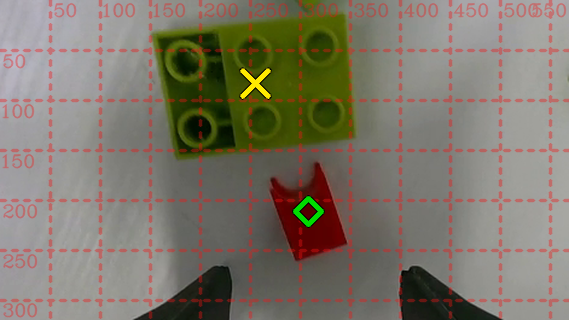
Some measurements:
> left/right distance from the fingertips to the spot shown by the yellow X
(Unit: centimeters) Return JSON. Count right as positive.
{"right_cm": -1.3}
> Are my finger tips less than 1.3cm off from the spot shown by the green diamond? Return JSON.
{"value": false}
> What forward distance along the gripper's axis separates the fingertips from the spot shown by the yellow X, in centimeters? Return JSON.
{"value_cm": 1.9}
